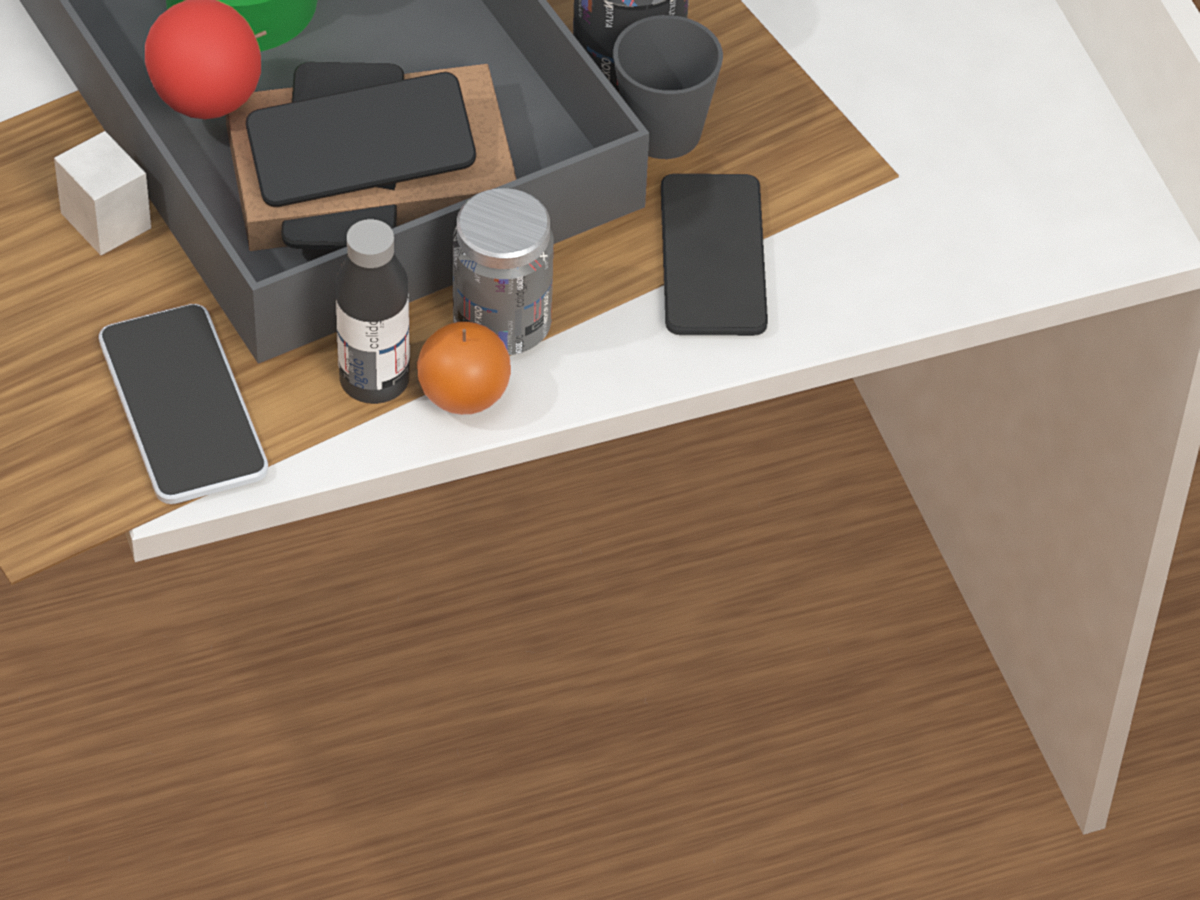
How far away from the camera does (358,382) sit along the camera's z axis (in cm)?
247.0

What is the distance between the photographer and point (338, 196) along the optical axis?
100.51 inches

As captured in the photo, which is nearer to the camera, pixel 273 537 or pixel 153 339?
pixel 153 339

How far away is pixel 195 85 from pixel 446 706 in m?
0.825

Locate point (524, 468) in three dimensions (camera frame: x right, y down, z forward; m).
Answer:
(-0.068, 0.017, 3.370)

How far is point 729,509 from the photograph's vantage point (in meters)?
3.347

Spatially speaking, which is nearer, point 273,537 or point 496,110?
point 496,110

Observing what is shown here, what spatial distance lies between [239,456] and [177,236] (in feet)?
0.659

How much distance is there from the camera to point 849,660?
324.8 cm

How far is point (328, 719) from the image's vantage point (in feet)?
10.479

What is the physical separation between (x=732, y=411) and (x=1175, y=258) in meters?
0.880

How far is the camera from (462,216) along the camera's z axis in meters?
2.451

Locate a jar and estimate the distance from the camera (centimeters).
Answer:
[504,267], 243.9 centimeters

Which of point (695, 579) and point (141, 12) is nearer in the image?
point (141, 12)

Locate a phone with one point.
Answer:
(183,404)

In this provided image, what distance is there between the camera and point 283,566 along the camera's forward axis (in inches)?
129.68

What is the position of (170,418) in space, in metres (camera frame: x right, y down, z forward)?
(-0.283, -0.021, 2.461)

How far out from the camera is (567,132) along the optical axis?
2639 millimetres
